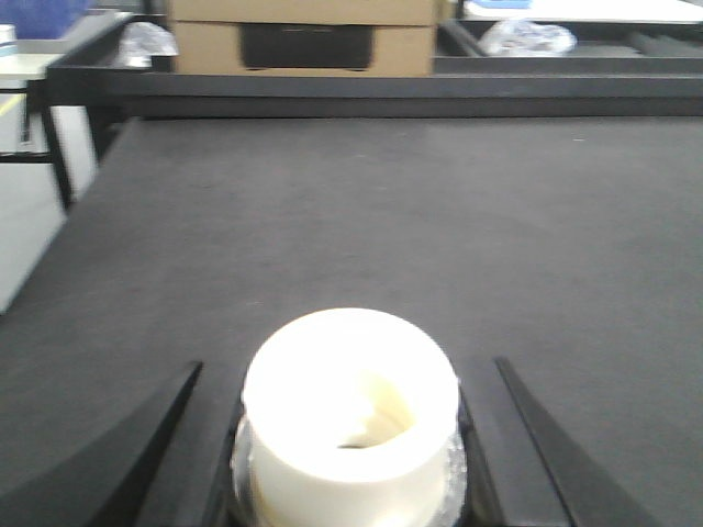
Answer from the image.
- Is the valve seen at column 348, row 439 farther from the camera than the surface at column 516, row 200, or is it the other way around?
- The surface at column 516, row 200
- Is distance camera to the surface at column 671, row 423 smaller than 30 centimeters? Write 1 for yes and 0 for no.
- 0
- I'm wondering how far the surface at column 263, row 315 is from the valve seen at column 348, row 439.
- 45.4 centimeters
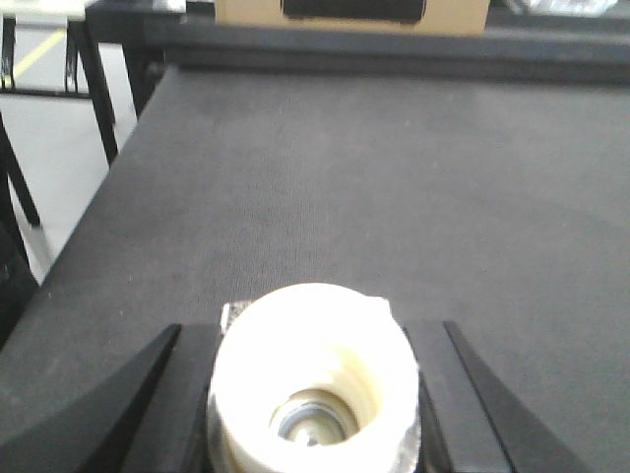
- Is the cream-white round plastic cylinder seen at column 313, row 374 farther from the camera than the surface at column 378, row 151, or is it the other way around?
- The surface at column 378, row 151
- Is distance camera to the surface at column 521, row 249 smaller than 110 centimeters? Write 1 for yes and 0 for no.
- 1
- I'm wondering how far the cream-white round plastic cylinder seen at column 313, row 374 is from the surface at column 516, row 382.
- 34.9 centimeters
